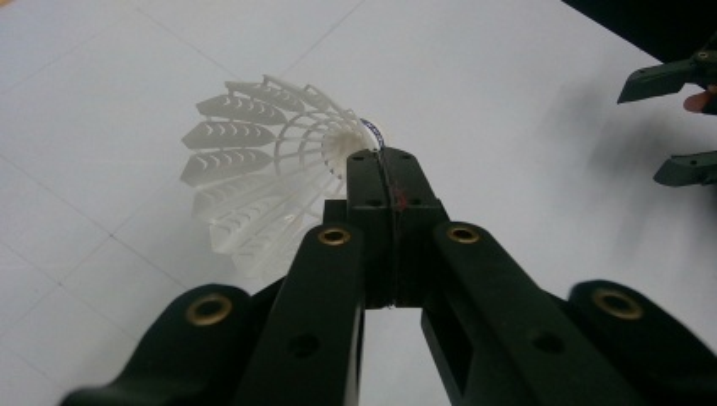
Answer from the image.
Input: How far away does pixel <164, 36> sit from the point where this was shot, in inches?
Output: 9.4 in
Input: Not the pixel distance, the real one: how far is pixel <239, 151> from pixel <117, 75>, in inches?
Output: 4.7 in
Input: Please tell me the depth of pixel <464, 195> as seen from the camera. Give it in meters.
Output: 0.245 m
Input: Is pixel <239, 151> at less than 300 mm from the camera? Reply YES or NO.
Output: YES
